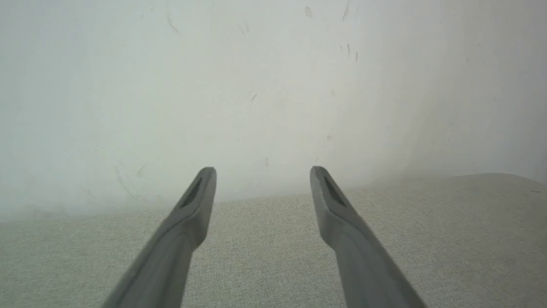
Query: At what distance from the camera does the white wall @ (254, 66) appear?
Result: 39.2 cm
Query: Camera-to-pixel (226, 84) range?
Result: 39.5 cm
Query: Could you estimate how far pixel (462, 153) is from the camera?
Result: 59.1 cm
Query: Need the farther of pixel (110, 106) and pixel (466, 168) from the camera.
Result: pixel (466, 168)
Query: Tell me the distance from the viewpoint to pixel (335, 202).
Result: 8.3 cm
